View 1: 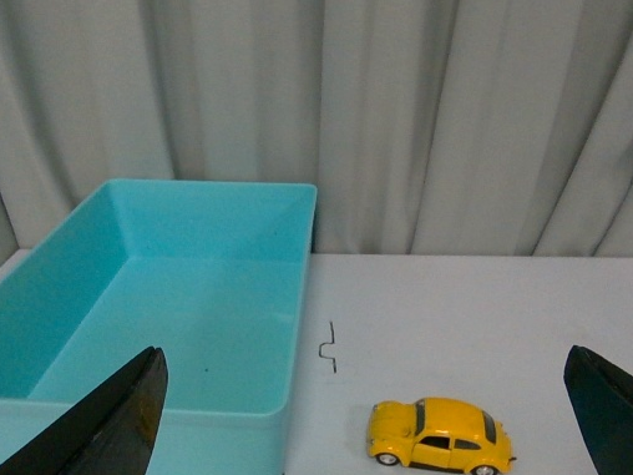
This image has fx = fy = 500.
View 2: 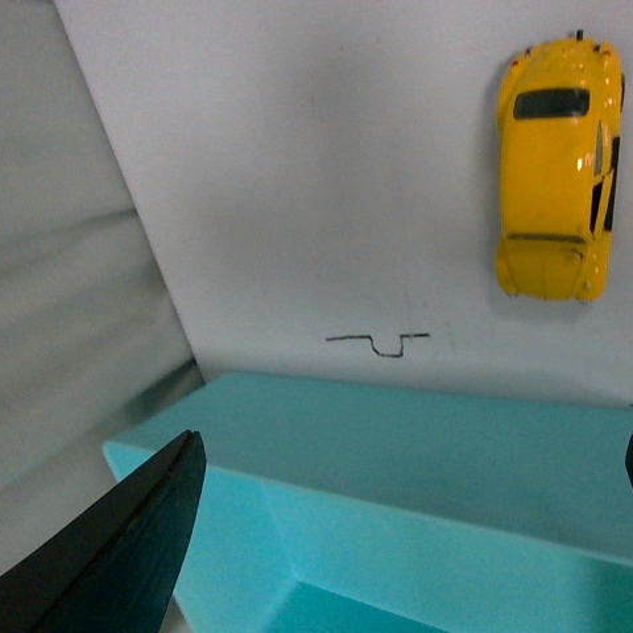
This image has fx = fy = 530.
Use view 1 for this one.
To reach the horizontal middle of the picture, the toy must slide left.
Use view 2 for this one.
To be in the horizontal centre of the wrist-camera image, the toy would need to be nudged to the left.
